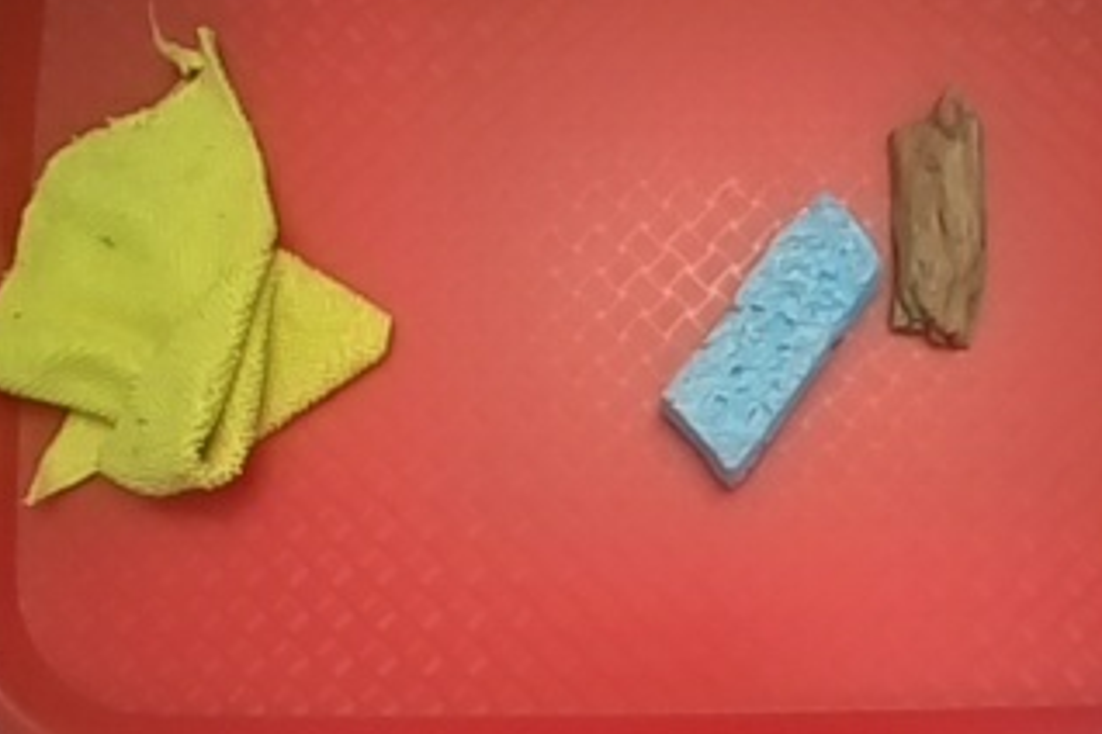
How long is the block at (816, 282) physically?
6.7 cm
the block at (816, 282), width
2.6 cm
